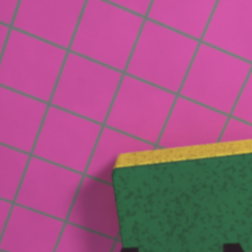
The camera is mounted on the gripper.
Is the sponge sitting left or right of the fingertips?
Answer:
Right, no doubt.
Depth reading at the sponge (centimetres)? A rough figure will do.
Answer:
23 centimeters or so.
